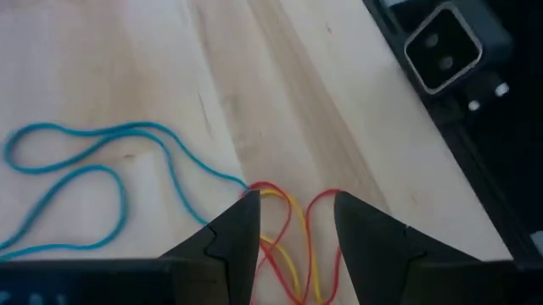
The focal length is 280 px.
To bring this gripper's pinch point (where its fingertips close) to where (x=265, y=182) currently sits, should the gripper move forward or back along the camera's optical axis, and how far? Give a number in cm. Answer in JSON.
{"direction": "forward", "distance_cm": 5.0}

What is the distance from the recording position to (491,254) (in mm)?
166

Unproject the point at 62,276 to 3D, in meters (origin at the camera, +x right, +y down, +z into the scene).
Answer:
(-0.027, 0.015, 0.035)

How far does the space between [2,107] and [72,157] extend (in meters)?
0.051

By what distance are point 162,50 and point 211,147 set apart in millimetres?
77

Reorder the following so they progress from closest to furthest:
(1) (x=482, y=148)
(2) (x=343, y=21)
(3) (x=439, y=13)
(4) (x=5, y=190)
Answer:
(4) (x=5, y=190) < (3) (x=439, y=13) < (1) (x=482, y=148) < (2) (x=343, y=21)

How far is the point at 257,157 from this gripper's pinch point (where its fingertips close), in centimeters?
6.2

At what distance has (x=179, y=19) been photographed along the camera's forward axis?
193mm

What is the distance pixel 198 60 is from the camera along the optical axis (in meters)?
0.183

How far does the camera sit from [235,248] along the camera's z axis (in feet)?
0.206

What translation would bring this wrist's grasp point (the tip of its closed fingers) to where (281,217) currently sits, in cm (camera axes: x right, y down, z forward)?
(-0.6, 1.6, 4.5)

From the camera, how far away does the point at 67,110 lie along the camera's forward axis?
6.23 inches

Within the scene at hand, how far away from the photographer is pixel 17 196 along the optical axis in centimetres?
13.9

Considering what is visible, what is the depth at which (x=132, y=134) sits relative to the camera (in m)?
0.159

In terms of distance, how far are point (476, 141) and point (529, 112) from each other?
57 millimetres

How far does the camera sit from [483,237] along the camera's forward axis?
169 millimetres

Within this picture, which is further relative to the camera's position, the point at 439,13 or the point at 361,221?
the point at 439,13

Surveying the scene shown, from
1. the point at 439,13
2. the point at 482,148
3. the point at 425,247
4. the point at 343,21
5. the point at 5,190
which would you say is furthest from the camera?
the point at 343,21

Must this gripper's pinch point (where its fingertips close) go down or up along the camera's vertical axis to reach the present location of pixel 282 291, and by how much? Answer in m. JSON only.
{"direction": "down", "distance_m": 0.052}

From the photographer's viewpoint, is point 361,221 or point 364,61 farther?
point 364,61

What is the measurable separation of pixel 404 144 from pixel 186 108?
0.473ft

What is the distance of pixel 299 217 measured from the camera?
15.6 centimetres

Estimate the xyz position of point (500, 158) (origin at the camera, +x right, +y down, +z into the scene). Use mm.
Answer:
(158, 3, 189)

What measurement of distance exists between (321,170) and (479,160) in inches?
4.50

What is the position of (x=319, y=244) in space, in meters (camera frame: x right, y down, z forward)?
(0.025, 0.050, 0.153)

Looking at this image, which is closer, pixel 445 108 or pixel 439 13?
pixel 439 13

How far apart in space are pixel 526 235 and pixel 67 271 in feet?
0.773
